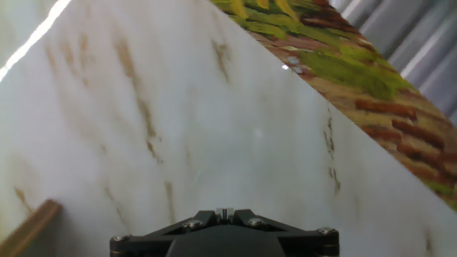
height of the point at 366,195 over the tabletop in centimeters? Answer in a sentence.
It's 0.0 cm up.
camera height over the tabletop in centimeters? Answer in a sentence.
The camera is at 32.1 cm.
